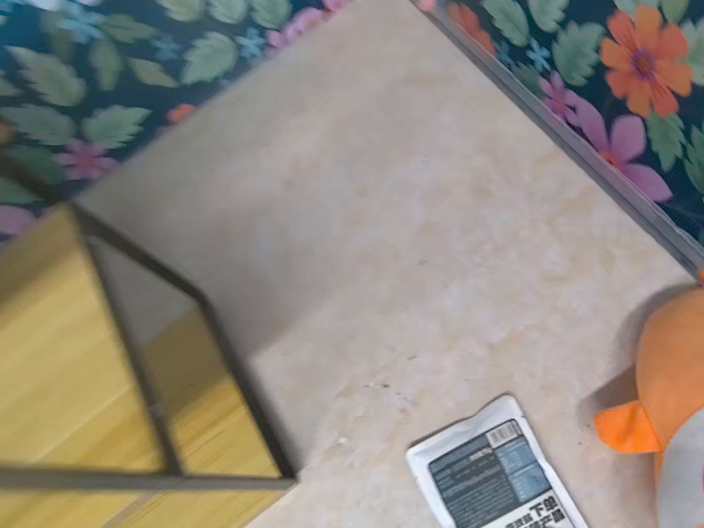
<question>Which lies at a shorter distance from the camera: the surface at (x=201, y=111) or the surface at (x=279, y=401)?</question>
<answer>surface at (x=279, y=401)</answer>
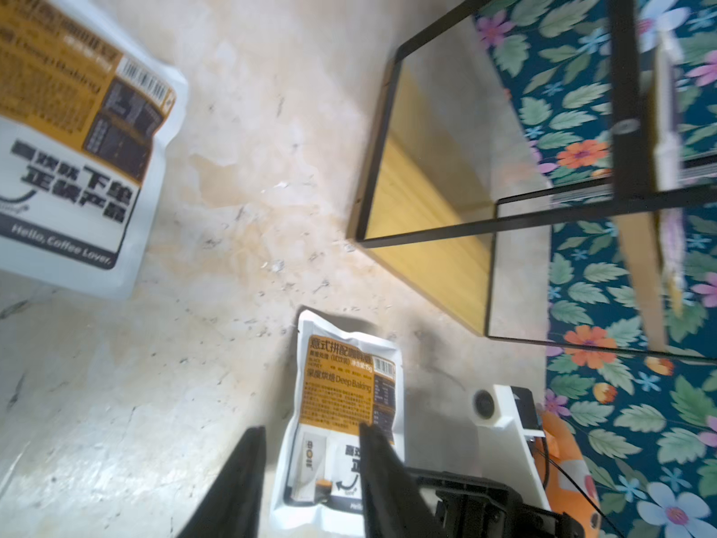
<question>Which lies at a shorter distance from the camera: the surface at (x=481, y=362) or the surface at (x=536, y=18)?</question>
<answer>surface at (x=481, y=362)</answer>
